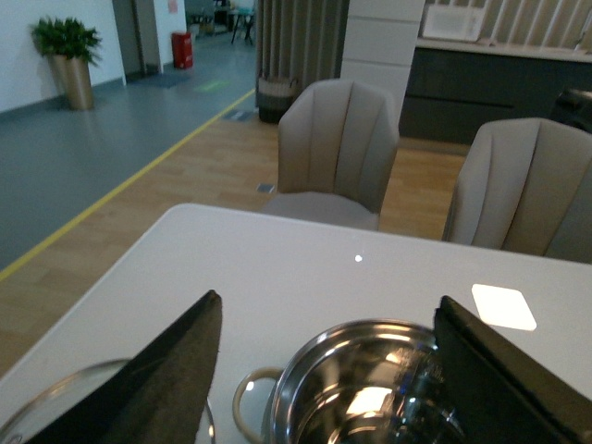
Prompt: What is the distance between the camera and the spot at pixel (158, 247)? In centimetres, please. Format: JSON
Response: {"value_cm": 73.0}

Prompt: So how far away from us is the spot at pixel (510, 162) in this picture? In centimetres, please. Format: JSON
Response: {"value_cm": 103.1}

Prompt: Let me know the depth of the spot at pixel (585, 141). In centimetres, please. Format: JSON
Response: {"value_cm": 97.1}

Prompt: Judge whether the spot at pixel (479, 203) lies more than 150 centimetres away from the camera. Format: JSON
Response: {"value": false}

